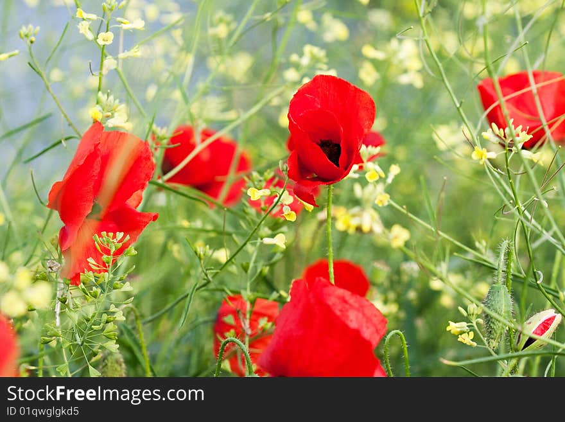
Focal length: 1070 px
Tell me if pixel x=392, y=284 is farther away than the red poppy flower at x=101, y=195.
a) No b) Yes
b
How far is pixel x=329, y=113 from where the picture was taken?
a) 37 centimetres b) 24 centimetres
a
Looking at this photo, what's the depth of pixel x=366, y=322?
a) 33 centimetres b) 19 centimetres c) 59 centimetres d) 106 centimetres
a
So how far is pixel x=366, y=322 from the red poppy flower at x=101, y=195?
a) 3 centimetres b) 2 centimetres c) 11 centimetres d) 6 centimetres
c
